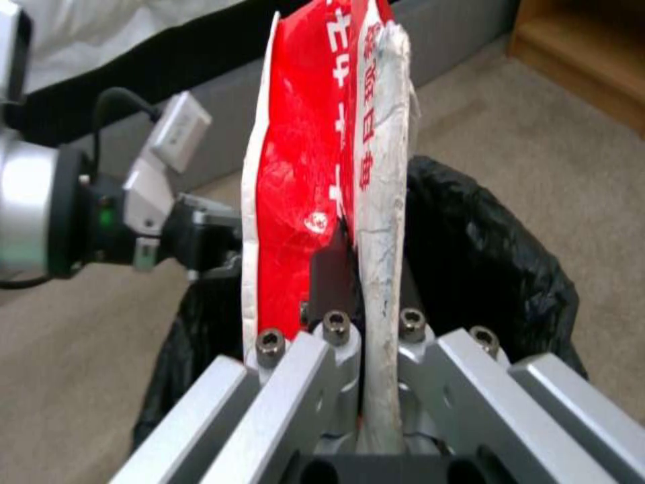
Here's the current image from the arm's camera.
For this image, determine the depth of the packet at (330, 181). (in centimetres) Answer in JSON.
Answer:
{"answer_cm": 14.8}
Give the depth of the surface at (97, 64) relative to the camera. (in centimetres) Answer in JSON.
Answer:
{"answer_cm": 53.6}
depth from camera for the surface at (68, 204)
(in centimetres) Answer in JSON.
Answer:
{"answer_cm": 20.1}
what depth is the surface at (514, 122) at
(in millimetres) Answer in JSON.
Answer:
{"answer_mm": 831}
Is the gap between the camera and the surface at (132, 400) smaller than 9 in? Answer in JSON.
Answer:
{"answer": false}
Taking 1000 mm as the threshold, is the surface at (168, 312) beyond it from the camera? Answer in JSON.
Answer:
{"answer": false}
